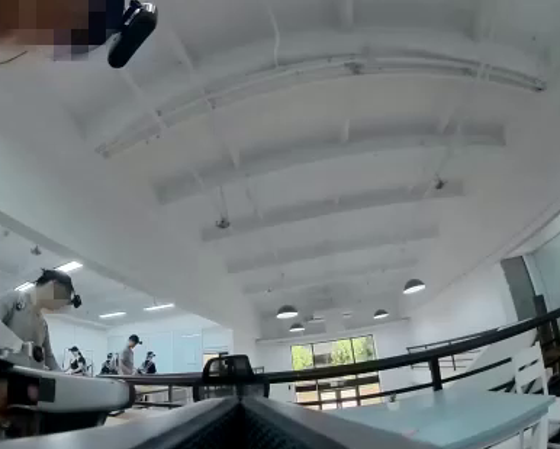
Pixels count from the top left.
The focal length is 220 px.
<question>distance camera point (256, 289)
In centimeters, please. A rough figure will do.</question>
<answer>658 centimeters</answer>
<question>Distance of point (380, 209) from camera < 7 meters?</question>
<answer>yes</answer>
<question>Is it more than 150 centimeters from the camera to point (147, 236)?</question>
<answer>yes</answer>
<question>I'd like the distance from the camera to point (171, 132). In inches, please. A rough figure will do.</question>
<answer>98 inches</answer>
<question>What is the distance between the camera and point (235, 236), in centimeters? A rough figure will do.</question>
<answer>469 centimeters</answer>
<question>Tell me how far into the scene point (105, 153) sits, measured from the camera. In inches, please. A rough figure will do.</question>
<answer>86 inches</answer>
